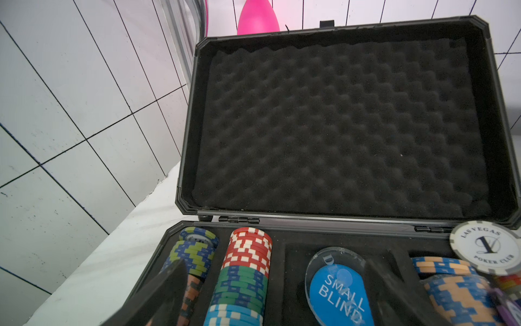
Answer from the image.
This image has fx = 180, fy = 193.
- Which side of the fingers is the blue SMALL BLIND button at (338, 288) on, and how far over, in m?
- To line the gripper up with the blue SMALL BLIND button at (338, 288), it needs to move 0.053 m right.
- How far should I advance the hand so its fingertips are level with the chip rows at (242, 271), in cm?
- The remaining forward travel before the fingers are even with the chip rows at (242, 271) is 1.6 cm.
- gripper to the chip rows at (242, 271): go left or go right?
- The side of the gripper that the chip rows at (242, 271) is on is the left.
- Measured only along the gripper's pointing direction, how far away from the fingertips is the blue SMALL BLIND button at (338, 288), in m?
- The remaining forward travel before the fingers are even with the blue SMALL BLIND button at (338, 288) is 0.020 m.
